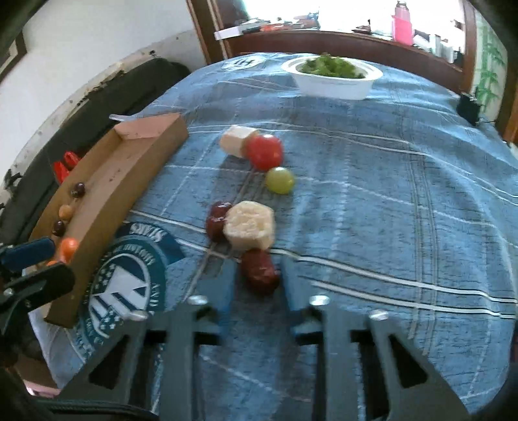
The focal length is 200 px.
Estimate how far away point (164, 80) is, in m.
0.909
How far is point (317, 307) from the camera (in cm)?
7.1
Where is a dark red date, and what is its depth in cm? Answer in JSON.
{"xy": [260, 271], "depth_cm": 11.0}
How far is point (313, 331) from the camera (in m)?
0.063
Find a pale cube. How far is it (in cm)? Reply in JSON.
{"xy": [236, 141], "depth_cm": 17.7}
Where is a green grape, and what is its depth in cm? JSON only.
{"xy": [280, 180], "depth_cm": 15.1}
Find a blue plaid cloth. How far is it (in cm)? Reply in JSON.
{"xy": [388, 201], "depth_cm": 13.4}
